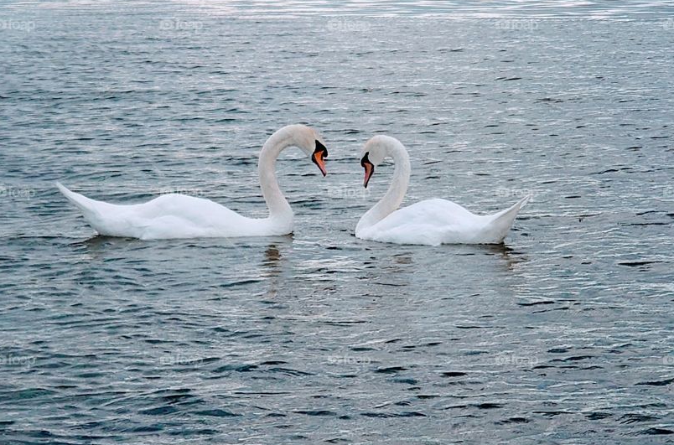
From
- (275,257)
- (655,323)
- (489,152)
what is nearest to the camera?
(655,323)

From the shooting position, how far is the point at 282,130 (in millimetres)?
16376

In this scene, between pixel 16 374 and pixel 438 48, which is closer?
pixel 16 374

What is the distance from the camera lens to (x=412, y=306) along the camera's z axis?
13224 millimetres

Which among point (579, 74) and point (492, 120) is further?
point (579, 74)

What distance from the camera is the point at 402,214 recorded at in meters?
15.6

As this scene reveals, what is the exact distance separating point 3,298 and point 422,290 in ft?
14.3

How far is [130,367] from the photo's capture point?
37.6 feet

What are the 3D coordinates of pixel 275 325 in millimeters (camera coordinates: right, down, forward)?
(-603, 1009, 12729)

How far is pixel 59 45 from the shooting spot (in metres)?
33.6

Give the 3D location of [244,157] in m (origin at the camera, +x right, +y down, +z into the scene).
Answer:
(-1.45, -1.03, 20.38)

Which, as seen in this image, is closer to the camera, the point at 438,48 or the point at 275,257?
the point at 275,257

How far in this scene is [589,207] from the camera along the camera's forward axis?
16.9m

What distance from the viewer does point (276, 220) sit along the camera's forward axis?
631 inches

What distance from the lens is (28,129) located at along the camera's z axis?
73.6ft

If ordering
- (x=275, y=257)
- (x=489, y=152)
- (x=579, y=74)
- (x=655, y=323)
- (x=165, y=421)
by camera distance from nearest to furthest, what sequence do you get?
(x=165, y=421) → (x=655, y=323) → (x=275, y=257) → (x=489, y=152) → (x=579, y=74)

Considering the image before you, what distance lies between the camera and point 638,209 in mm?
16684

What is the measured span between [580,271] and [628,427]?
4.30 m

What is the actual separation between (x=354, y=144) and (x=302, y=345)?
9.50 m

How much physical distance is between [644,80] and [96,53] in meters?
13.5

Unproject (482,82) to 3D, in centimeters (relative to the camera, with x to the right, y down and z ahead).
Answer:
(302, -291, 2696)

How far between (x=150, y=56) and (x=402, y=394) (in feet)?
71.9

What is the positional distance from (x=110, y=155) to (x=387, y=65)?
1068cm
